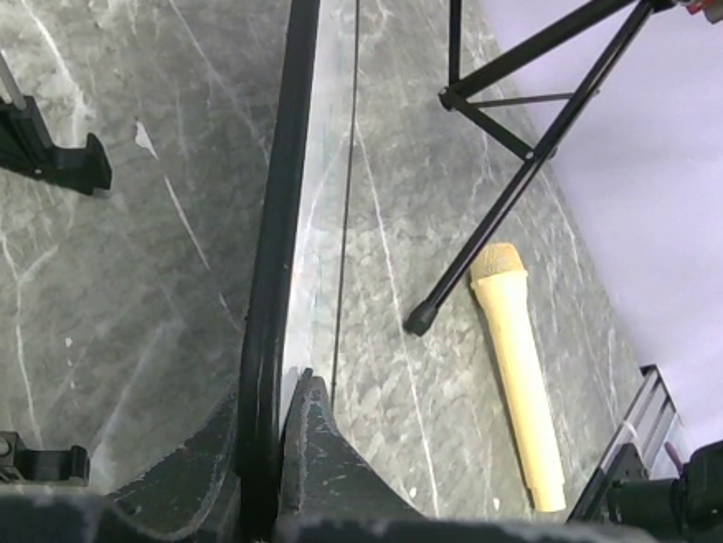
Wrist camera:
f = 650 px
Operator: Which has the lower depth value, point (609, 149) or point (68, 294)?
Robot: Closer: point (68, 294)
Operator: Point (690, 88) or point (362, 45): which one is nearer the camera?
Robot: That would be point (362, 45).
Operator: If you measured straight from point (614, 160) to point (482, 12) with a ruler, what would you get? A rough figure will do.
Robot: Roughly 25 centimeters.
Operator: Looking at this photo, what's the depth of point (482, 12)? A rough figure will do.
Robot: The depth is 87 centimeters.
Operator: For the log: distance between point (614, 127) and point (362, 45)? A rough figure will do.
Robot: 40 centimeters or so.
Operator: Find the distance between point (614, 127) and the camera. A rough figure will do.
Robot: Somewhere near 85 centimeters.
